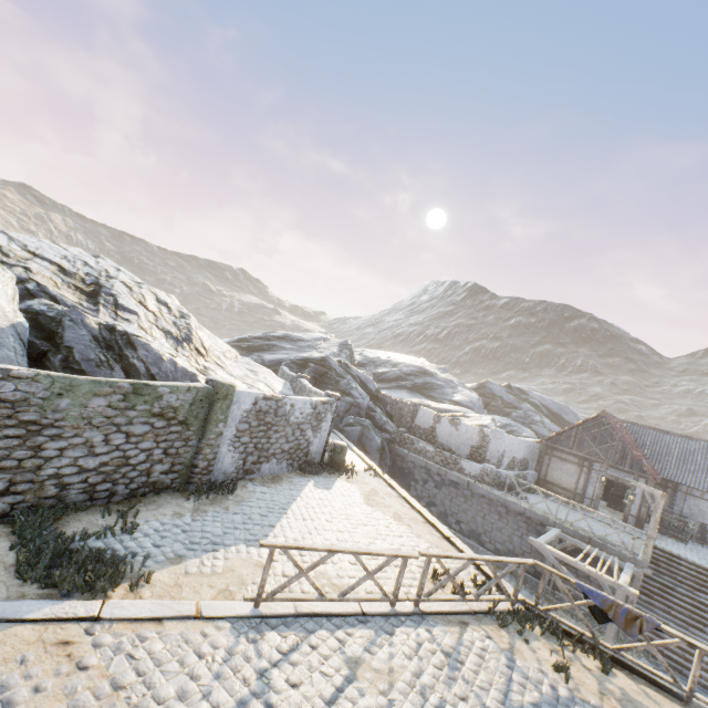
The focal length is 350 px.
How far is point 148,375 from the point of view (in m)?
10.9

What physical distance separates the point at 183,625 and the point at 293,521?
4457 mm

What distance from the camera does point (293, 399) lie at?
13.1m

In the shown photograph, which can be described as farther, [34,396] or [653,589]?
[653,589]

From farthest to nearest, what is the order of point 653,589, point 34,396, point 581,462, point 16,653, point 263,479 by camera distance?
point 581,462 → point 653,589 → point 263,479 → point 34,396 → point 16,653

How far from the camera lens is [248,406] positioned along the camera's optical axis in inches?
447

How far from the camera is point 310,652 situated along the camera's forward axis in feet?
19.3

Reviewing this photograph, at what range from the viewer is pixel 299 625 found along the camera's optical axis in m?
6.36

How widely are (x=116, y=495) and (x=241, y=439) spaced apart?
361 centimetres

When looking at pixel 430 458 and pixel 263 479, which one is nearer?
pixel 263 479

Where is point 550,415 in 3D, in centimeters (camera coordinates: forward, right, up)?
(4103, 2276, -712)

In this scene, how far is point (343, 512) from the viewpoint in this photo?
11492 mm

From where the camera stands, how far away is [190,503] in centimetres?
945

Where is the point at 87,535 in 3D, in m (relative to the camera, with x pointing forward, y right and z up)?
(7.01, -5.27, -3.60)

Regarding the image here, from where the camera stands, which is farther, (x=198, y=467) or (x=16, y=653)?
(x=198, y=467)

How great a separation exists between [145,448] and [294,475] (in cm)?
601

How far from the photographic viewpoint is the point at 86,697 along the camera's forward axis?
4328 millimetres

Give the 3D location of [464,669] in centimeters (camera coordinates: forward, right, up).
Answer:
(641, 199, -572)

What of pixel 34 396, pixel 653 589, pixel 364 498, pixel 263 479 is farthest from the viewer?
pixel 653 589

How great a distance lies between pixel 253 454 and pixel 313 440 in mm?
3142

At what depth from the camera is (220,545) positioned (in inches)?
315

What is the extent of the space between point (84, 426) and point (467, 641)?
9.21 meters

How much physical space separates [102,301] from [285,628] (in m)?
14.0
